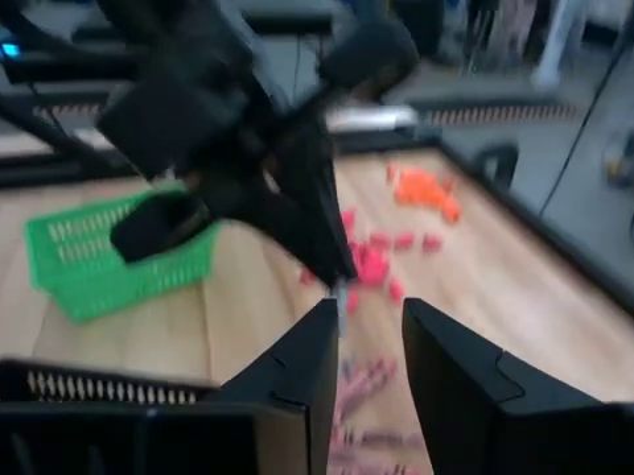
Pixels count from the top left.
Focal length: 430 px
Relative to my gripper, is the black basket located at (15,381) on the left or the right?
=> left
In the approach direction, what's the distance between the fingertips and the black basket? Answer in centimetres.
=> 13.1
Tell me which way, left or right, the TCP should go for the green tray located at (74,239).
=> left
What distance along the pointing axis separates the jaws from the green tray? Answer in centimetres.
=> 30.2
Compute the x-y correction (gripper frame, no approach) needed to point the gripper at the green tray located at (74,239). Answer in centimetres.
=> left: 27.2 and down: 9.2
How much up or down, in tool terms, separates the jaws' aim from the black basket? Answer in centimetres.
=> down: 12.8
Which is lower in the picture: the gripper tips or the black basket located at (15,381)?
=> the black basket located at (15,381)
